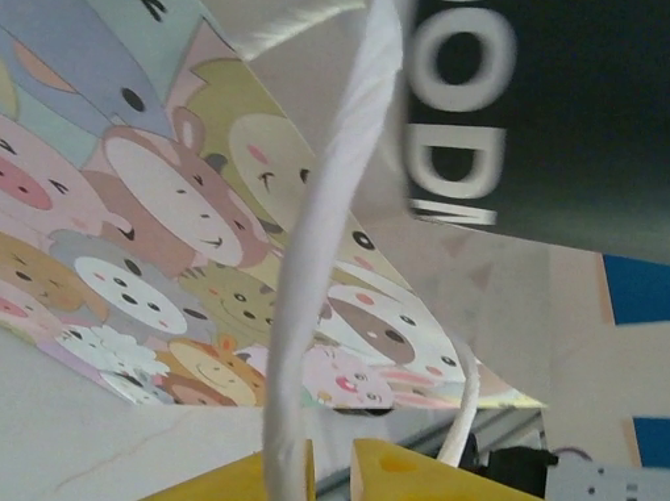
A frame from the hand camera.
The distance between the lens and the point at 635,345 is 69.1 cm.
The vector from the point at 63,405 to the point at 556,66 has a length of 31.6 cm.
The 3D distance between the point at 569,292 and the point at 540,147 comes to 71.4 cm.
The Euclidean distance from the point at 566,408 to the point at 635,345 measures 13.7 cm.
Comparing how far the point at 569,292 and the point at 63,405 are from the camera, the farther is the point at 569,292.
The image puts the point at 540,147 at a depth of 10.2 cm.
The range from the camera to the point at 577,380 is 74.1 cm.
